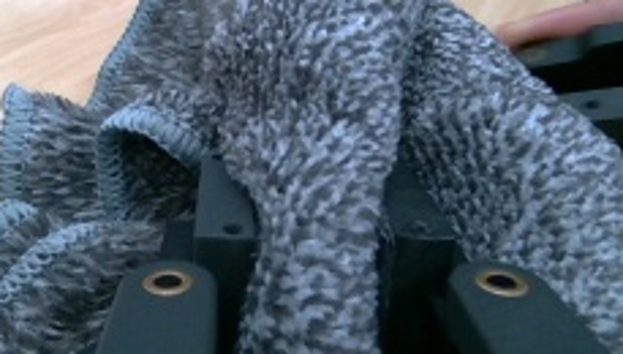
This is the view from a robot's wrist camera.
- Let me know the depth of the spot at (393, 284). [cm]
- Roughly 8.2 cm from the viewpoint.
- What's the camera depth reading for the spot at (178, 121) in cm?
- Around 10.9 cm.
- whether the spot at (186, 107) is farther from the viewer than the spot at (311, 306)
- Yes.
- What depth would a depth sensor at the camera report for the spot at (425, 115) in cm?
- About 10.1 cm from the camera.
- What is the distance between the spot at (178, 121) and the spot at (314, 175), measured point to point in cm?
- My estimate is 3.8 cm.
- If I'm looking through this camera, how far away is the spot at (327, 9) in cm?
- The depth is 9.3 cm.
- Is the spot at (314, 175) less than 20 cm out from the lens?
- Yes.
